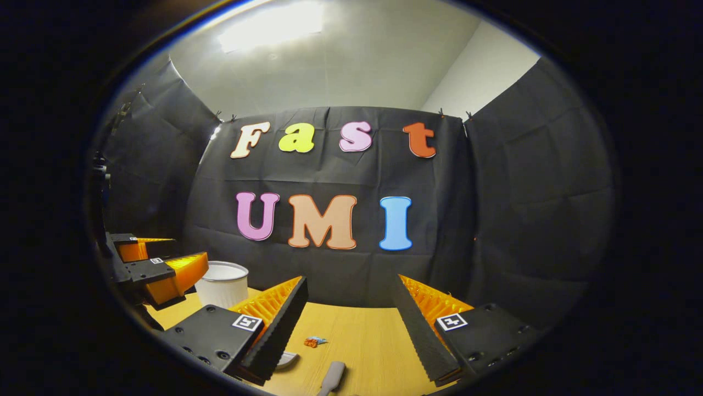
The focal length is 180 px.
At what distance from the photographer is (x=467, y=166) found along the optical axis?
745mm

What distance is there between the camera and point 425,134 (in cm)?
79.0

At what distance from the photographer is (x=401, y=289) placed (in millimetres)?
120

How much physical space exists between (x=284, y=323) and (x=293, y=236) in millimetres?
712

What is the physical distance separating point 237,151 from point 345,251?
888 mm

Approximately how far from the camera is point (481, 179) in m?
0.686

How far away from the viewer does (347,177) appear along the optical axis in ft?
2.568

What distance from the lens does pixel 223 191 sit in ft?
2.756

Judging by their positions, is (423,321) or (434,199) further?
(434,199)

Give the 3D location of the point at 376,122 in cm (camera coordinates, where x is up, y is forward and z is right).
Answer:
(55.2, 82.8, 16.1)

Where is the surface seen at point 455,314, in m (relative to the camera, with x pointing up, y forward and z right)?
(-0.053, 0.062, 0.052)

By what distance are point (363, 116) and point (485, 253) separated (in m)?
0.981

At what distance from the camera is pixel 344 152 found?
2.677ft

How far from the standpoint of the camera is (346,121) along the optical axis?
84.6cm

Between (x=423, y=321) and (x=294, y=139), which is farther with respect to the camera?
(x=294, y=139)

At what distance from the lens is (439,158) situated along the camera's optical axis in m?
0.763

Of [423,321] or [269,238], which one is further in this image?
[269,238]

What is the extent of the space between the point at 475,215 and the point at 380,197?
48.5 cm

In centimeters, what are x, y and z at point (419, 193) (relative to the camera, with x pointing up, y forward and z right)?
(10.8, 75.1, 32.5)

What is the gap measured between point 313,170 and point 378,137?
1.204 ft

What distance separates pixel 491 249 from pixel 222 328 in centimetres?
87.1
